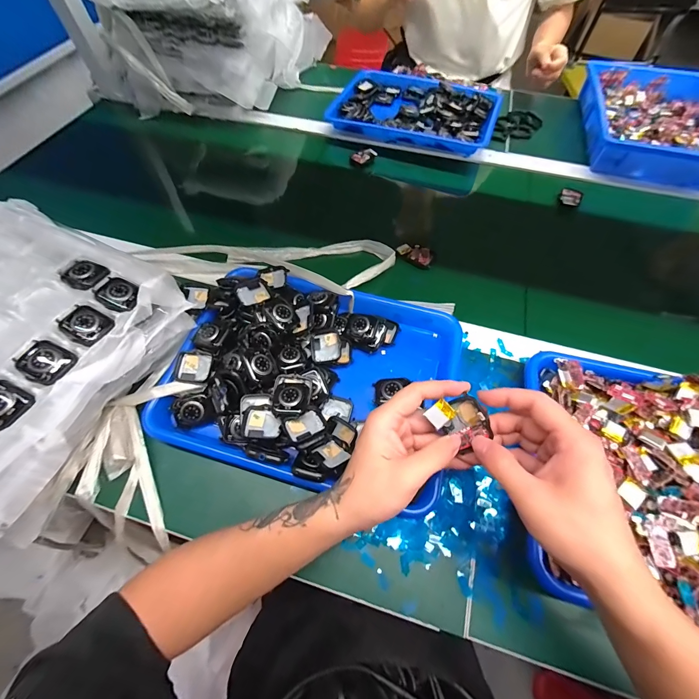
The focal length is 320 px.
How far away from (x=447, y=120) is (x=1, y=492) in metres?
0.85

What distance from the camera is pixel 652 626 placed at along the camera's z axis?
18.4 centimetres

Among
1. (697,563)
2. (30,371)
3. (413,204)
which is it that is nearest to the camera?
(697,563)

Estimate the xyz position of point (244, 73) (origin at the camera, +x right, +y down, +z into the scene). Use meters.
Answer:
(-0.204, -0.534, 0.616)

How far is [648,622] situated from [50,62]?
185.3 cm

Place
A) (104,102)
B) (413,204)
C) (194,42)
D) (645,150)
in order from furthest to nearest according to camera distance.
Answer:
1. (413,204)
2. (104,102)
3. (194,42)
4. (645,150)

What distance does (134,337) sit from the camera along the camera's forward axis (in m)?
0.35

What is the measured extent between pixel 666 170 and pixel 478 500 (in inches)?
26.59

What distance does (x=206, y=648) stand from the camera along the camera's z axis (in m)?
0.66

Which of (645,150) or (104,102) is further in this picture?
(104,102)

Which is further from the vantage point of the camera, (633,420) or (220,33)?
(220,33)

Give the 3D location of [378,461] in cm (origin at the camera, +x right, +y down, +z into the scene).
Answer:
(2.2, 8.7, 24.5)

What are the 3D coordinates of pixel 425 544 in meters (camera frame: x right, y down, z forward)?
(0.077, 0.198, 0.321)

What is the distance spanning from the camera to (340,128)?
64.5 cm

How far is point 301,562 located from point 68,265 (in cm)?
41.4

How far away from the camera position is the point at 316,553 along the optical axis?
0.27m

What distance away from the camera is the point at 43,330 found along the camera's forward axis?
326 mm

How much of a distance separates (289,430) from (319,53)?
3.225 feet

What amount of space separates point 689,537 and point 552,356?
194 millimetres

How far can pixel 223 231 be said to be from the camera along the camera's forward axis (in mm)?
2022

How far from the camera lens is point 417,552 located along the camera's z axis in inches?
12.53

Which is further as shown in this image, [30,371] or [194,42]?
[194,42]

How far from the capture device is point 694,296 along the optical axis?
1.05m
